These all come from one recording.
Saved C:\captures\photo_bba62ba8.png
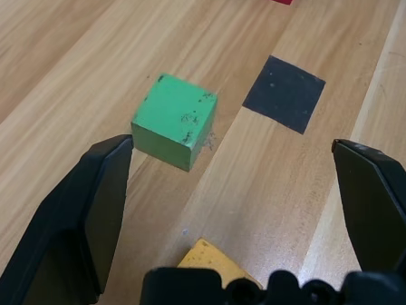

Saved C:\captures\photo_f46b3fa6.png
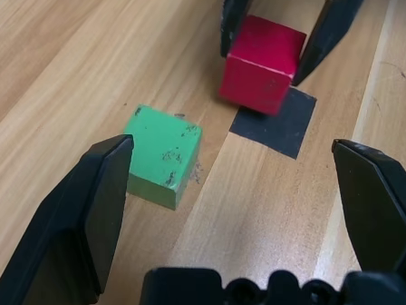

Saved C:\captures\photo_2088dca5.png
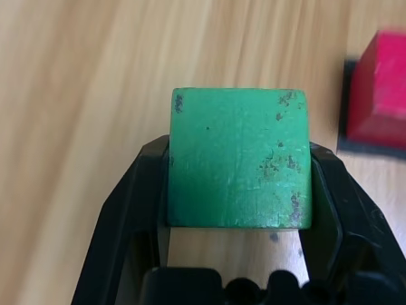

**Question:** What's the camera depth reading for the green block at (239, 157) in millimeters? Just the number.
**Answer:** 100

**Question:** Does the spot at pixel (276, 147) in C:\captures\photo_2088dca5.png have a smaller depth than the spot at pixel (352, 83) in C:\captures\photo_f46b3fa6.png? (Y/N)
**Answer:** Y

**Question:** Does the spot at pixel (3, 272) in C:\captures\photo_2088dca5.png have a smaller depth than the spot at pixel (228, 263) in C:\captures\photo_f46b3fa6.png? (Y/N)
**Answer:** Y

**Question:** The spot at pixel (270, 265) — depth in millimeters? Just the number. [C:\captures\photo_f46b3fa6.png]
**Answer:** 203

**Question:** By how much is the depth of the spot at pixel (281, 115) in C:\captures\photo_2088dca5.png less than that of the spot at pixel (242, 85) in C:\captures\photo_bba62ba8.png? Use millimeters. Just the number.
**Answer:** 160

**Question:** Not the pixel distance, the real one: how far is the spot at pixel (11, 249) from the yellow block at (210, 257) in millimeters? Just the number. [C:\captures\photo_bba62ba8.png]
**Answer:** 118

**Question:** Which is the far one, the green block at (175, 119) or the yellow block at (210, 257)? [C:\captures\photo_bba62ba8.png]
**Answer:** green block

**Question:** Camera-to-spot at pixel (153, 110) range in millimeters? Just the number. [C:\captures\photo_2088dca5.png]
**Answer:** 186

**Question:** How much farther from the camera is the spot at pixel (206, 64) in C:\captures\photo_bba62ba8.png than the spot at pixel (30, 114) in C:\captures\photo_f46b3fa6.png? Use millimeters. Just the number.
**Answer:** 36

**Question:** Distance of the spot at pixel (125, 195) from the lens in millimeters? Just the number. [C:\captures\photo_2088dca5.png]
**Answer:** 89

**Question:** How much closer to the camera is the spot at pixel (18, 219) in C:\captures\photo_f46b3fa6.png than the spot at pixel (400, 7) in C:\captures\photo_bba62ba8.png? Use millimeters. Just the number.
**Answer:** 99

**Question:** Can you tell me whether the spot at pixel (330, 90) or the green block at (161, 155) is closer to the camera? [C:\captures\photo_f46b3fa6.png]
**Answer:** green block at (161, 155)

